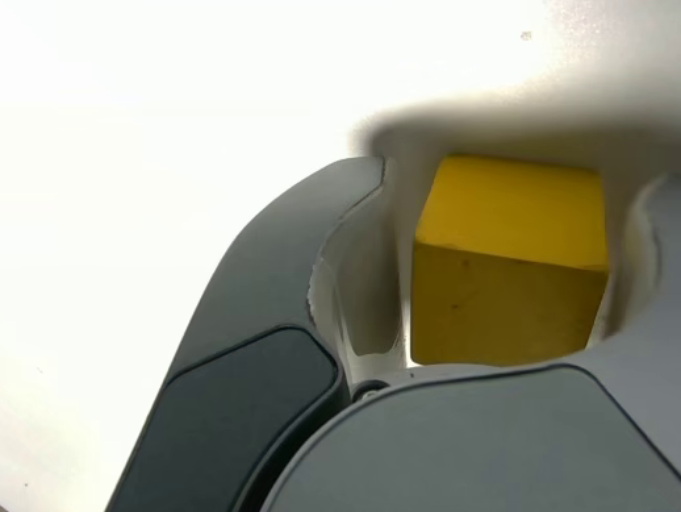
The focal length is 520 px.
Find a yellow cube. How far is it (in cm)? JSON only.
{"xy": [509, 262], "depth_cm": 10.5}
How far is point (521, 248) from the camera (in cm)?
10.6
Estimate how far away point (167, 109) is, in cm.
15.4
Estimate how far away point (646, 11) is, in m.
0.106
